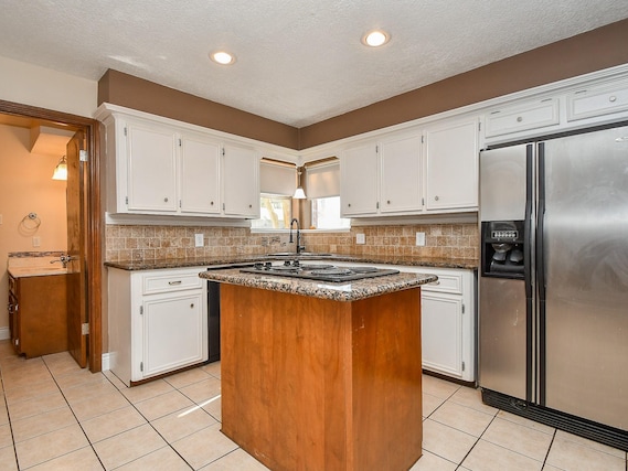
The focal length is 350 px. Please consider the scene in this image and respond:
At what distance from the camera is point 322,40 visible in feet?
7.97

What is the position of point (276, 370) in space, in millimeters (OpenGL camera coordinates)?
(-181, -649, -1665)

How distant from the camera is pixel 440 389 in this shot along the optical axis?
8.64ft

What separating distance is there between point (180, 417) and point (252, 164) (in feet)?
8.24

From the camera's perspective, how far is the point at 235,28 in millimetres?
2277

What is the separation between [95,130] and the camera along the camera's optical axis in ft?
9.85

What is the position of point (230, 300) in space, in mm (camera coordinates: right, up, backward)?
(-470, -365, -1936)

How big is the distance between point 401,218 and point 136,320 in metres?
2.57

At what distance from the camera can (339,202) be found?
4.25m

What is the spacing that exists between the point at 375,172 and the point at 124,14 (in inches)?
93.0

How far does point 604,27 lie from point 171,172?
3396 millimetres

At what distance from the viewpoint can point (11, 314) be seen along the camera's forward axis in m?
3.70

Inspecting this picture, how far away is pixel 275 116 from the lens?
402 centimetres

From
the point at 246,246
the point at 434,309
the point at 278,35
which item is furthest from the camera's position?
the point at 246,246

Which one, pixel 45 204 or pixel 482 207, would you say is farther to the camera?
pixel 45 204

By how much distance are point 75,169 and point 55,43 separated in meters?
1.13

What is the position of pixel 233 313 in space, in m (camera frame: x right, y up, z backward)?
(-0.45, -0.43, -1.91)

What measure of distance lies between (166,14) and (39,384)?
2.89 m

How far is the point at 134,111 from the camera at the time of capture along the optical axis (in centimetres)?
285

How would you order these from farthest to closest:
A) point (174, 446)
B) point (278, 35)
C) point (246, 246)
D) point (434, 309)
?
point (246, 246), point (434, 309), point (278, 35), point (174, 446)

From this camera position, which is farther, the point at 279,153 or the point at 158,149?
the point at 279,153

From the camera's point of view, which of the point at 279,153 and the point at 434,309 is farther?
the point at 279,153

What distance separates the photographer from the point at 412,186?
3.19 m
